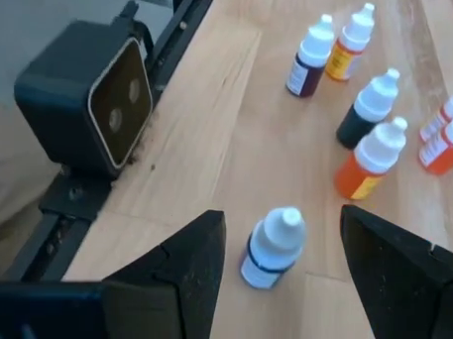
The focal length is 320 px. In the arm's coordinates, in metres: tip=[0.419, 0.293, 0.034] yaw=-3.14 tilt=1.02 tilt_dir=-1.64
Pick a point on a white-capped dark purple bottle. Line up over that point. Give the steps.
White-capped dark purple bottle: at (272, 247)
Going straight down, the gripper lands at: (284, 216)
Error right in the image ≈ -0.004 m
Error up in the image ≈ -0.010 m
Image right, in the arm's axes = (cos(yaw), sin(yaw)) = (cos(-3.14), sin(-3.14)) = (-1.000, -0.002)
Image up, in the arm's axes = (-sin(yaw), cos(yaw)) = (0.002, -1.000)
Move = error right × image right + error up × image up = -0.004 × (-1.000, -0.002) + (-0.010) × (0.002, -1.000) = (0.004, 0.010) m
New position = tip + move = (0.419, 0.293) + (0.004, 0.010) = (0.423, 0.303) m
Distance to move = √(0.004² + 0.010²) = 0.011 m
Already lined up (within 0.02 m)? 0.011 < 0.02, so yes
